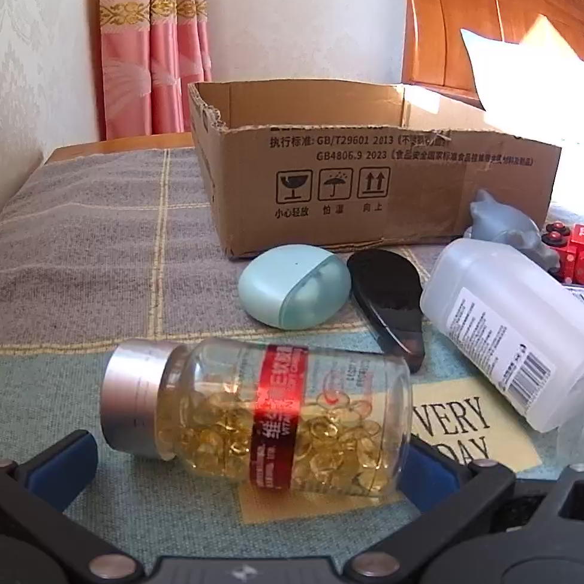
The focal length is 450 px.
Not the length, the width: how wide is the pale green round case? Answer: roughly 56 mm
dist the white plastic container at (547, 352) to the cardboard box at (340, 165)? Answer: roughly 148 mm
The cardboard box is how far from the camera? Answer: roughly 231 mm
Roughly how long would you say the pill bottle at (273, 417) is? Answer: roughly 89 mm
teleop here, will the pill bottle at (273, 417) fit between the pads at 70 mm open? (Y/N) Answer: Y
Depth-wise, the pale green round case or the pill bottle at (273, 417): which comes first? Answer: the pill bottle
